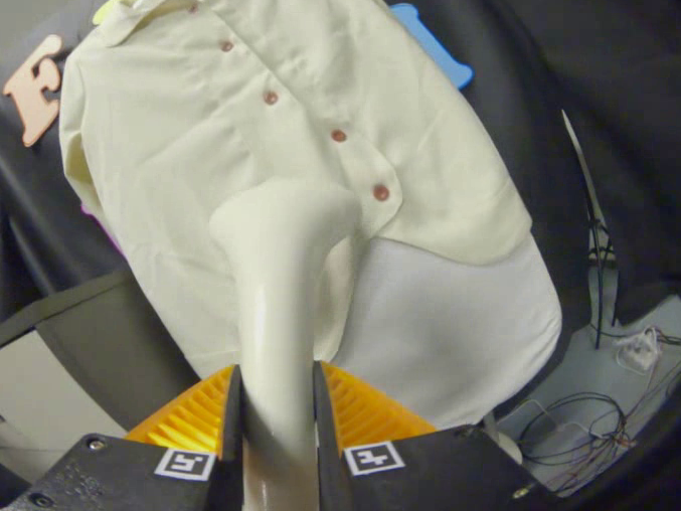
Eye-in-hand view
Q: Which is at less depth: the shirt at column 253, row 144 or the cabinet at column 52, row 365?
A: The cabinet.
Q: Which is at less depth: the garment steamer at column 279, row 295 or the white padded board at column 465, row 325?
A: The garment steamer.
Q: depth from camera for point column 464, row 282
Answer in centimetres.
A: Roughly 30.9 cm.
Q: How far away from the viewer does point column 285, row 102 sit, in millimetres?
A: Roughly 288 mm.
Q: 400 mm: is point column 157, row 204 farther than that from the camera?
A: Nope.
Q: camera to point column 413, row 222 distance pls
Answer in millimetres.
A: Roughly 307 mm.
